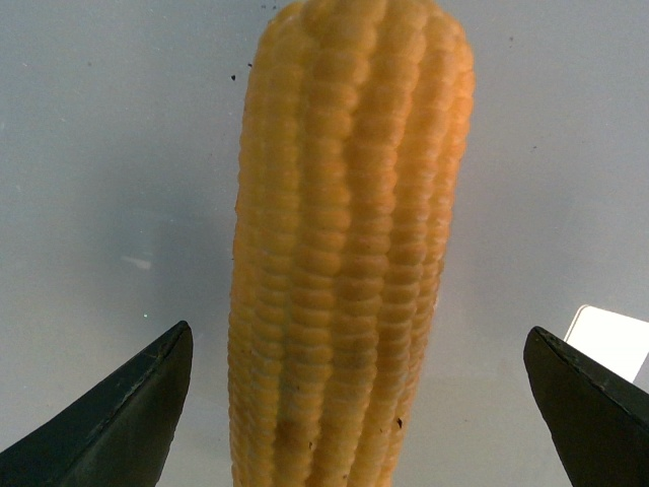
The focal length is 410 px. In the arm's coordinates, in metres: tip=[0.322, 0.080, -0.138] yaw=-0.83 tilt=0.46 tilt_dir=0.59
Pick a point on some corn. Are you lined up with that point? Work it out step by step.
Corn: pixel (345, 232)
Where the gripper would land: (356, 339)
Error right in the picture ≈ -0.006 m
Error up in the picture ≈ 0.027 m
Picture right, in the arm's axes = (cos(yaw), sin(yaw)) = (cos(-0.83), sin(-0.83)) = (0.675, -0.738)
Picture up, in the arm's axes = (-sin(yaw), cos(yaw)) = (0.738, 0.675)
Move = error right · picture right + error up · picture up = -0.006 · (0.675, -0.738) + 0.027 · (0.738, 0.675) = (0.016, 0.023) m
New position = tip + move = (0.322, 0.080) + (0.016, 0.023) = (0.338, 0.103) m
Distance to move = √(0.016² + 0.023²) = 0.028 m
Lined up (within 0.02 m)? 0.028 ≥ 0.02, so no
